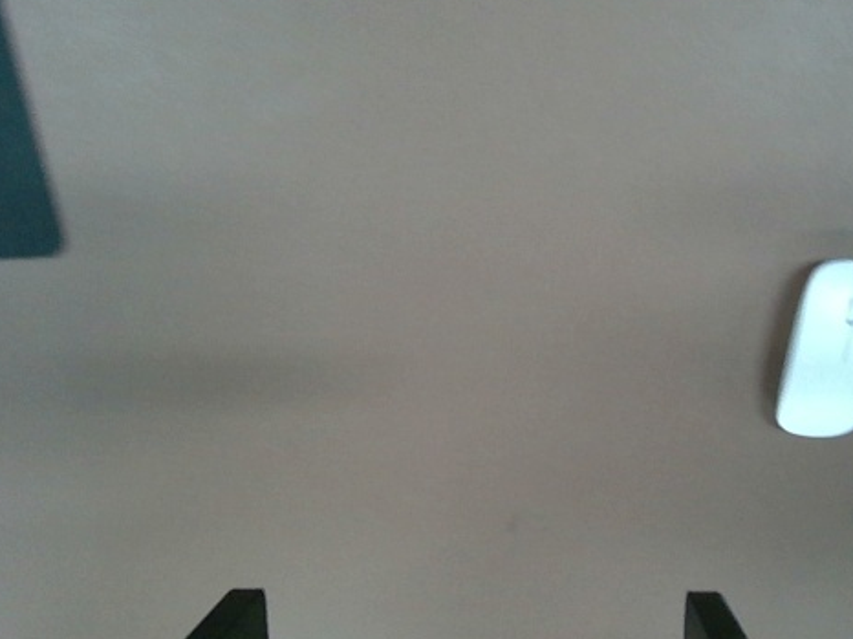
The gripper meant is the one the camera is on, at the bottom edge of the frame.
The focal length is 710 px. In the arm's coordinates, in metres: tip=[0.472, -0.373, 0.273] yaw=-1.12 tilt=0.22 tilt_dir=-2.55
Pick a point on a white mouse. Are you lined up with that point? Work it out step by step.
White mouse: pixel (850, 306)
Where the gripper would land: (486, 324)
Offset right in the picture ≈ 0.211 m
Offset up in the picture ≈ 0.011 m
Picture right, in the arm's axes = (cos(yaw), sin(yaw)) = (cos(-1.12), sin(-1.12)) = (0.436, -0.900)
Picture up, in the arm's axes = (-sin(yaw), cos(yaw)) = (0.900, 0.436)
Move = offset right × picture right + offset up × picture up = 0.211 × (0.436, -0.900) + 0.011 × (0.900, 0.436) = (0.102, -0.185) m
New position = tip + move = (0.472, -0.373) + (0.102, -0.185) = (0.574, -0.558) m
Distance to move = √(0.102² + (-0.185)²) = 0.211 m
Lined up (within 0.02 m)? 0.211 ≥ 0.02, so no
